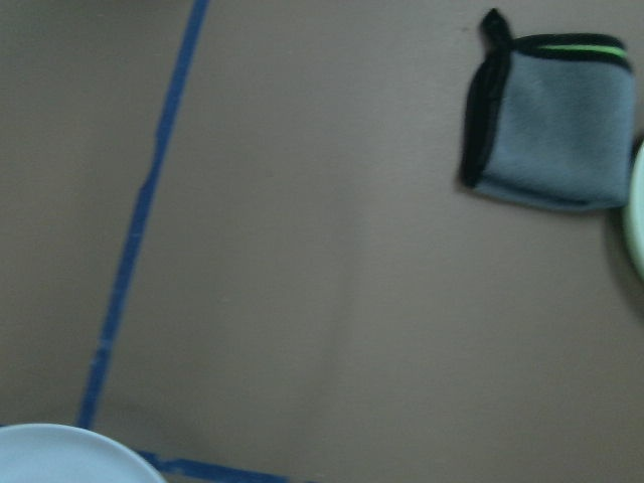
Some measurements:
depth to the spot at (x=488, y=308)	306 millimeters
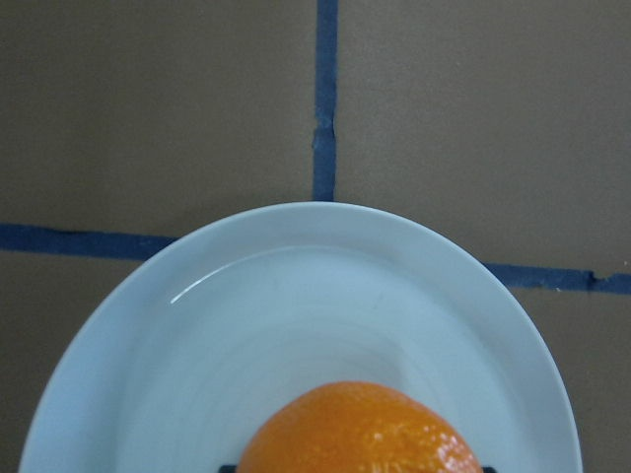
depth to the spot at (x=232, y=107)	189 millimeters
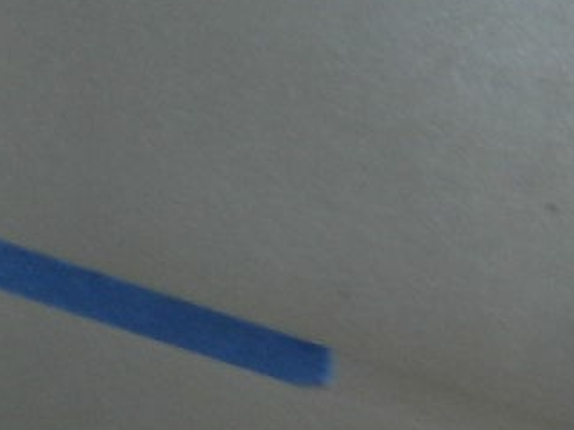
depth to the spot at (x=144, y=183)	184 millimeters
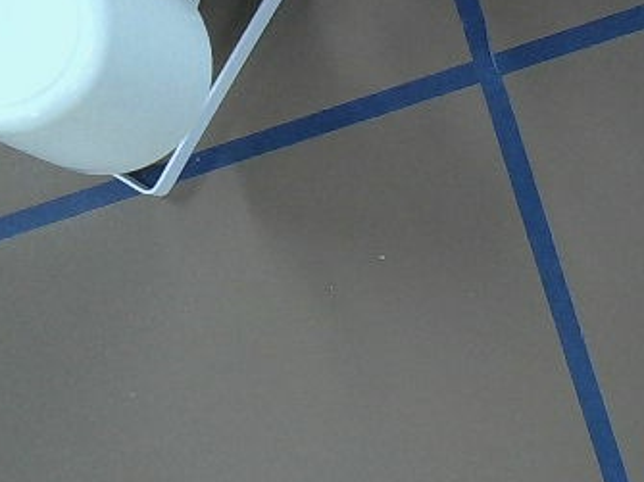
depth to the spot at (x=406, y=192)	387 millimeters
